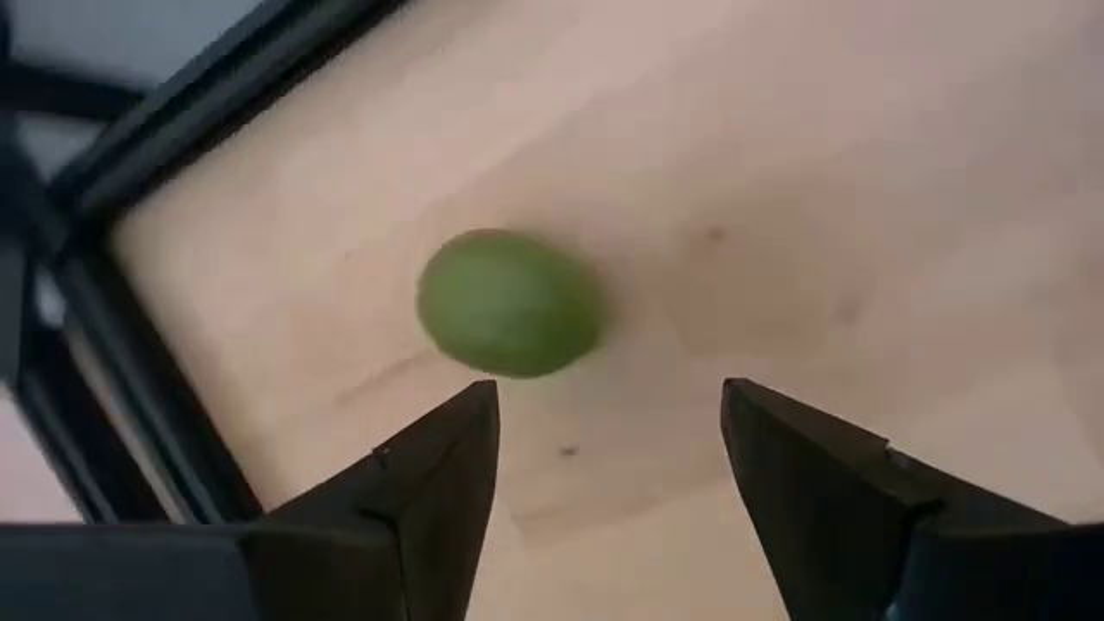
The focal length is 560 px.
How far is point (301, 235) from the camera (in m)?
0.22
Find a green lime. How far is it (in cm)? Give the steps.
Position in the image: (511, 302)
Edge pixels: (419, 278), (603, 330)
Apparent size = √((603 - 419)² + (330 - 278)²) = 191 px
Real size ≈ 6.1 cm
Depth = focal length × real size / apparent size = 560 × 6.1 / 191 = 17.9 cm
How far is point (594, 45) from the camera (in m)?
0.18
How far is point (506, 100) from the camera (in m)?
0.19
